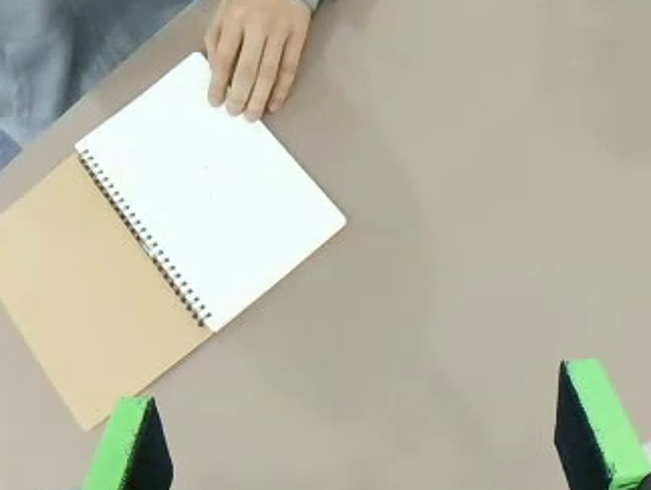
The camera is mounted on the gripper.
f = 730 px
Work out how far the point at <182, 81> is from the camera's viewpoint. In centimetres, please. 62.6
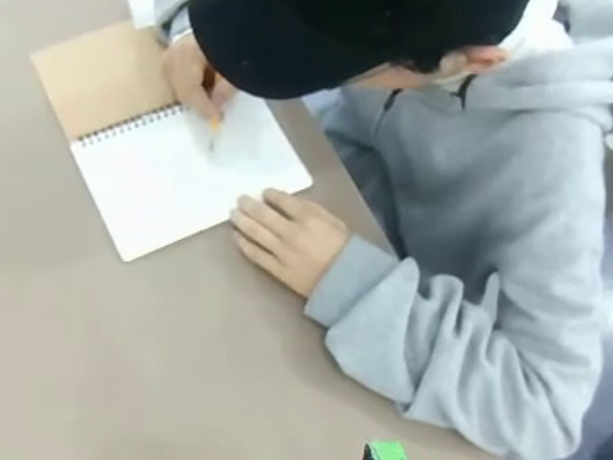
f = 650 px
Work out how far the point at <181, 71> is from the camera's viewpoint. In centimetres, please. 63.3
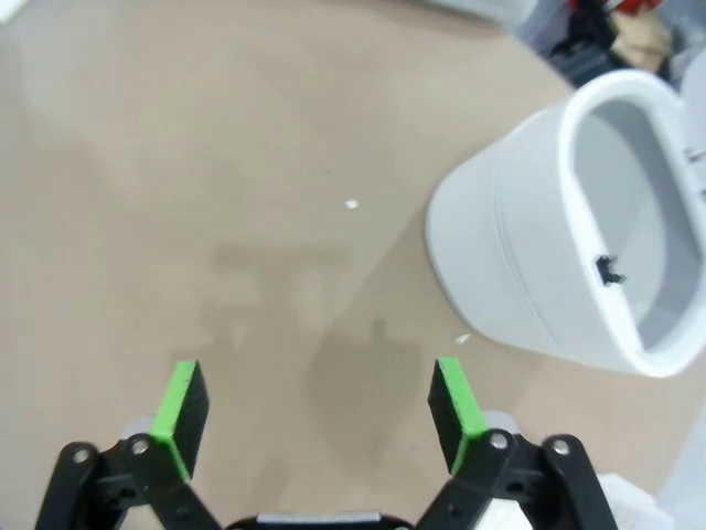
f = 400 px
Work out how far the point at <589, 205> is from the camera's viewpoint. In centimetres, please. 25.5
